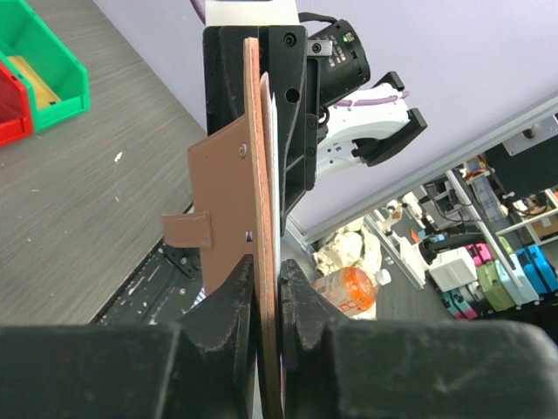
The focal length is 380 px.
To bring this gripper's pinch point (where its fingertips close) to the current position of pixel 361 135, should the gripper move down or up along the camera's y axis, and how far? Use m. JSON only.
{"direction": "up", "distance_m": 0.111}

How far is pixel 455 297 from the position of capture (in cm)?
439.5

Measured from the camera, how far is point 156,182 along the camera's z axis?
2.307 ft

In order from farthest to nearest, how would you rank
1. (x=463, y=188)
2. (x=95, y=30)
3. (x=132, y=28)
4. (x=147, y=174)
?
(x=463, y=188) > (x=132, y=28) > (x=95, y=30) > (x=147, y=174)

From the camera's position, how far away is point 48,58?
1.903ft

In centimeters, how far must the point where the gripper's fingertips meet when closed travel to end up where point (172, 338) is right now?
11.6

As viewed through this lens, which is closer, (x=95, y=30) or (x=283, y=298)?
(x=283, y=298)

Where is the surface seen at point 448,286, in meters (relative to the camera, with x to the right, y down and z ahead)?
(1.956, 0.891, 4.361)

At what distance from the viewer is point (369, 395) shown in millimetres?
30

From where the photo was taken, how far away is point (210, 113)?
0.232 metres

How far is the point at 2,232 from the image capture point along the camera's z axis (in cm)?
45.7

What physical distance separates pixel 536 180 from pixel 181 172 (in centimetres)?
82.1

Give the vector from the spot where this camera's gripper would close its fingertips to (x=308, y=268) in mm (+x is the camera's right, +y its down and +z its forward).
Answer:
(79, 131, 813)

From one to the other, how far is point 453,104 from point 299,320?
825 mm

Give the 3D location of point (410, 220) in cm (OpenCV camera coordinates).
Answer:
(49.2, 4.1, 142.2)

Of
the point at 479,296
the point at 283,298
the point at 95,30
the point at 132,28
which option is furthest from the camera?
the point at 479,296

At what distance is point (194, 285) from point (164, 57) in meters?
0.544

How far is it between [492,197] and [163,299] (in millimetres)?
4730

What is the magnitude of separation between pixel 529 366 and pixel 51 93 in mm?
721

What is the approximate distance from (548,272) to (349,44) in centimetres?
476.7

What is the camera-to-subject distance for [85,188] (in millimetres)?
578

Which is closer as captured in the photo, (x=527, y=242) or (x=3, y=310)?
(x=3, y=310)

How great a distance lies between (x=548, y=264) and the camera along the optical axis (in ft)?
13.374

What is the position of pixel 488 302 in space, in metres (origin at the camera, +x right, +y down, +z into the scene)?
(2.398, 1.063, 4.316)

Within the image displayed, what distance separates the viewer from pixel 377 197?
91.7 centimetres

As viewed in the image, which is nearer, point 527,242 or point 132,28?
point 132,28

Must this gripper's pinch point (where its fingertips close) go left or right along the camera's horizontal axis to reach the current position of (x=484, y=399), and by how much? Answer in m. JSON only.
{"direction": "right", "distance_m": 0.022}
